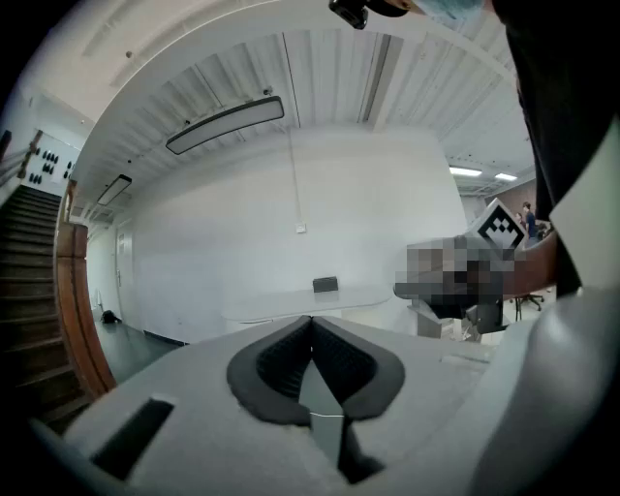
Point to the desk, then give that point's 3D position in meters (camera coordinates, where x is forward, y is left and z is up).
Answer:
(301, 303), at (0.973, 0.066, -0.396)

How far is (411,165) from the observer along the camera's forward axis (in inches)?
56.20

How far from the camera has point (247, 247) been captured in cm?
145.6

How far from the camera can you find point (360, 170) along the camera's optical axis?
1.46 m

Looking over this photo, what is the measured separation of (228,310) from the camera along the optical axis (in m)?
0.92

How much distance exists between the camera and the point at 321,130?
5.016 feet

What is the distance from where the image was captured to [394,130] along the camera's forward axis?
4.847 feet

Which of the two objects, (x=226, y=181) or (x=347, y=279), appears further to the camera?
(x=226, y=181)

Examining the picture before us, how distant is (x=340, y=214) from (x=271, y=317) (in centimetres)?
110.4

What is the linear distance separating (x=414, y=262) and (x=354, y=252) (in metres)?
0.64

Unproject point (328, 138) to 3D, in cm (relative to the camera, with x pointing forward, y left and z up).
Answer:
(151.2, -21.0, 130.7)

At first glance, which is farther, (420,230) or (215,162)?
(215,162)

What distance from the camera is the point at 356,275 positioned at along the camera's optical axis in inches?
53.93

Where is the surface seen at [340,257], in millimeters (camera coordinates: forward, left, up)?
(1393, -282, -102)

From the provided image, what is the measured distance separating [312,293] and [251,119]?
5.329ft

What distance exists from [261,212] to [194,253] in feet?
3.25

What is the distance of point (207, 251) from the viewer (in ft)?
4.87
